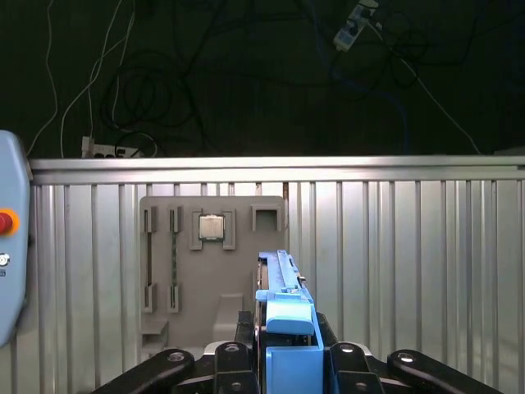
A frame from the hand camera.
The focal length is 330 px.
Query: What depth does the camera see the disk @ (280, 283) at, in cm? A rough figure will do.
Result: About 17 cm
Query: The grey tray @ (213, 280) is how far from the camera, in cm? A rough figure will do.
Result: About 47 cm
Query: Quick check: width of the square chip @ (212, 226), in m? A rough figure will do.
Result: About 0.03 m
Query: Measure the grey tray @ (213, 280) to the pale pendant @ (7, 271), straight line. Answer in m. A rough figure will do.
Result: About 0.27 m
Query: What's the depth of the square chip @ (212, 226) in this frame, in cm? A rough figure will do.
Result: About 46 cm
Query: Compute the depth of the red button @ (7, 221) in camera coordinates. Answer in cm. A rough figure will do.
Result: About 42 cm
